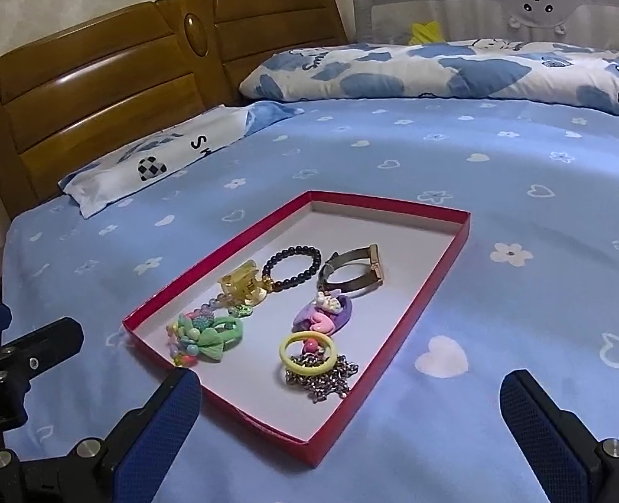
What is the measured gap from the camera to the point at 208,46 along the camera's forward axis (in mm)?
1241

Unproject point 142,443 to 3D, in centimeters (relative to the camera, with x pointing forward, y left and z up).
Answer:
(7.2, 4.2, -4.5)

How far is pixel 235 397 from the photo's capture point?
0.782 ft

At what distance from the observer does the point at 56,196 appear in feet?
3.17

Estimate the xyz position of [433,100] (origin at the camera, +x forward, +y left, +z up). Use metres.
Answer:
(0.919, -0.338, 0.429)

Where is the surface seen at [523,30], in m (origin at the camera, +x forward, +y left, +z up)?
(1.157, -0.886, 0.975)

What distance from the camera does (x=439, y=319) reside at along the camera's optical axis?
0.27 m

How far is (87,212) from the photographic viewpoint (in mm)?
730

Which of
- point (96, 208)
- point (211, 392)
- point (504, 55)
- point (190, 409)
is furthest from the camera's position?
point (504, 55)

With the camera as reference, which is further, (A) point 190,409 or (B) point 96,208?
(B) point 96,208

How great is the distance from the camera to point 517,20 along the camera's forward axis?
3.757 ft

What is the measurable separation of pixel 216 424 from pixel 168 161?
796 millimetres

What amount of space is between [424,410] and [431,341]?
61 millimetres

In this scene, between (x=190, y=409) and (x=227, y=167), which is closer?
(x=190, y=409)

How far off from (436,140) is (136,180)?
687 mm

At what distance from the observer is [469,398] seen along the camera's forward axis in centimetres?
19.7

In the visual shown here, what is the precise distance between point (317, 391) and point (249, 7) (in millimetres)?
1615

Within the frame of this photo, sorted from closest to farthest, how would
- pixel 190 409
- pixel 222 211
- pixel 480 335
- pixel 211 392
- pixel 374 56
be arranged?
1. pixel 190 409
2. pixel 211 392
3. pixel 480 335
4. pixel 222 211
5. pixel 374 56

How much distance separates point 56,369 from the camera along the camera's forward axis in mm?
303

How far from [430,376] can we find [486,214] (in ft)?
0.78

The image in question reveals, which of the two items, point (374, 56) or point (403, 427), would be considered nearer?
point (403, 427)

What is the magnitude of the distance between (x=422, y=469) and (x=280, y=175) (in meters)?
0.55

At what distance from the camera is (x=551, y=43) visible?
0.96 meters
